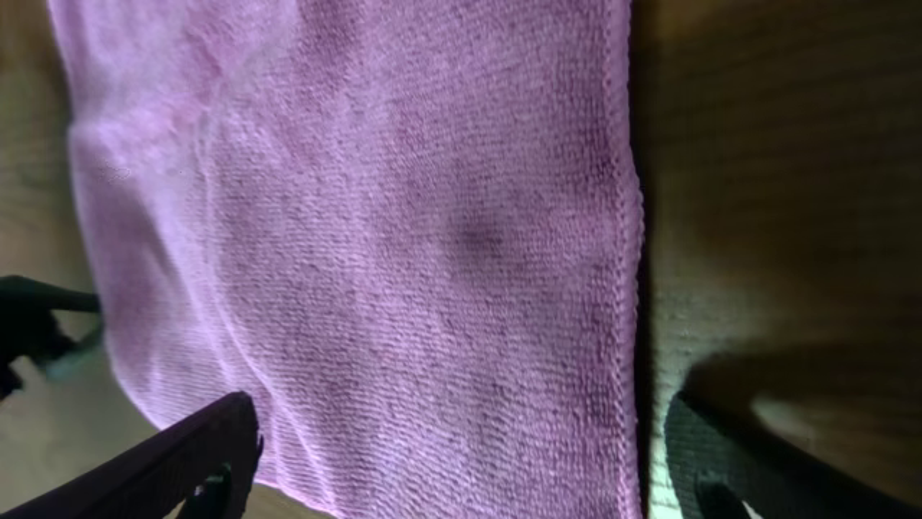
Where is the purple cloth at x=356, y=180 left-right relative to the gripper fingers, and how far (mm)? A rough figure will do.
Answer: That's 30 millimeters to the left.
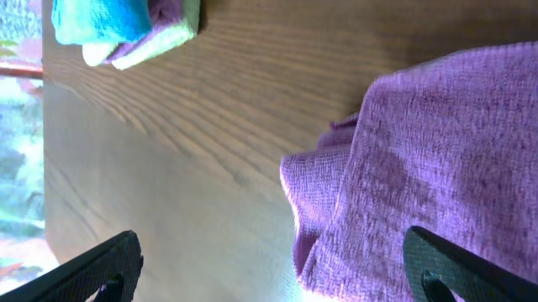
Where is the purple cloth at x=424, y=164 left-right relative to the gripper fingers, and how far (mm)? A rough figure will do.
Answer: That's 68 millimeters to the right.
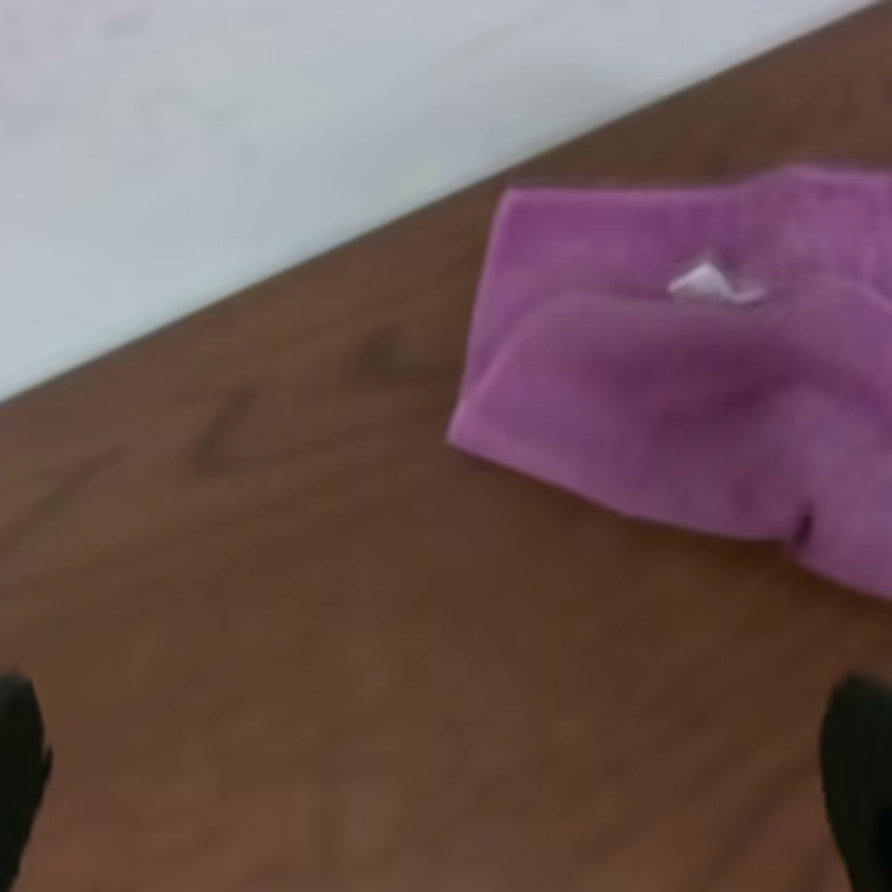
Where is the purple cloth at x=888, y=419 left-right relative to the gripper fingers, and how far (mm)? A rough figure will do.
Answer: That's 164 millimeters to the right.
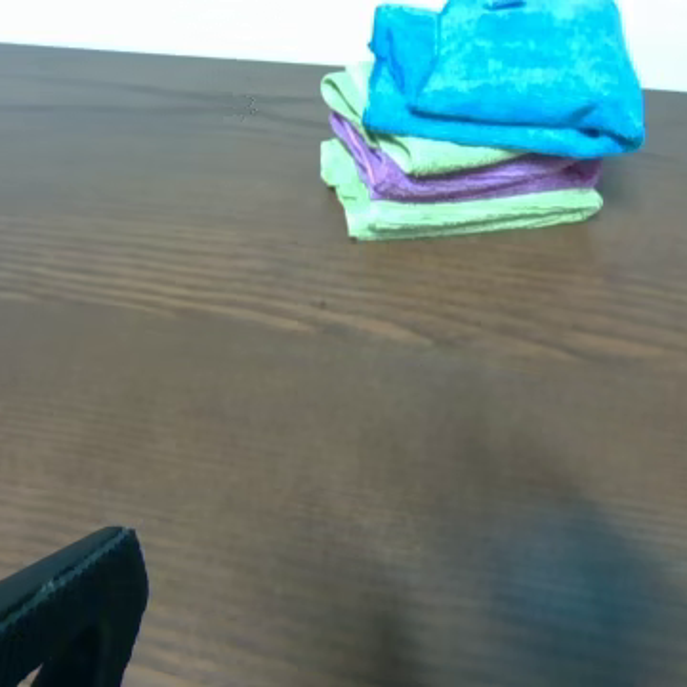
Where is the purple cloth at x=531, y=172 left-right relative to the gripper fingers, and how far (mm)? A rough figure will do.
Answer: That's 62 millimeters to the right.
